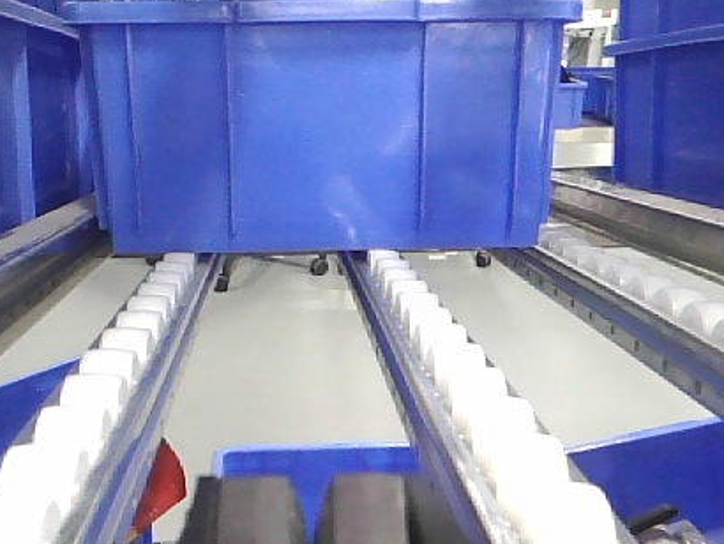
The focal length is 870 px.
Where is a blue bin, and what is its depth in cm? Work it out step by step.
Position in the image: (368, 122)
Edges: (99, 128), (549, 122)
Apparent size = sqrt((549 - 99)**2 + (128 - 122)**2) = 450 px
Physical size ~ 31.2 cm
Distance = focal length * physical size / apparent size = 870 * 31.2 / 450 = 60.3 cm
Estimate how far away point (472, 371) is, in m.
0.35
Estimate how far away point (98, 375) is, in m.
0.36
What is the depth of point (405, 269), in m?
0.56
